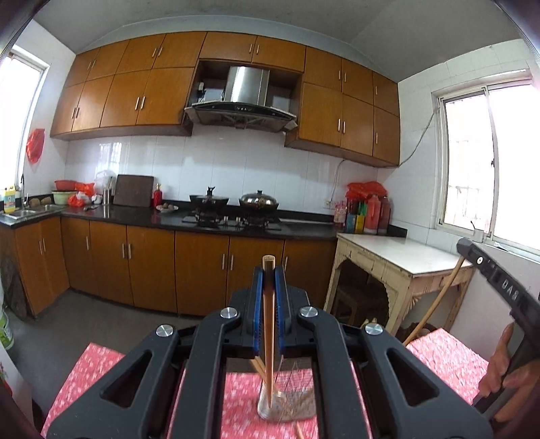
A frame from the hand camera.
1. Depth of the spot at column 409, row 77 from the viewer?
1441 mm or so.
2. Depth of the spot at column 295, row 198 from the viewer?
2023 mm or so.
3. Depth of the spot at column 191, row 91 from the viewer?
1378 mm or so.
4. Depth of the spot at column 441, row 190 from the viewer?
1321 mm or so.
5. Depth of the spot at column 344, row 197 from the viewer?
2122 mm or so.
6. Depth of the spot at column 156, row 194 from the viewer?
1684 mm or so.
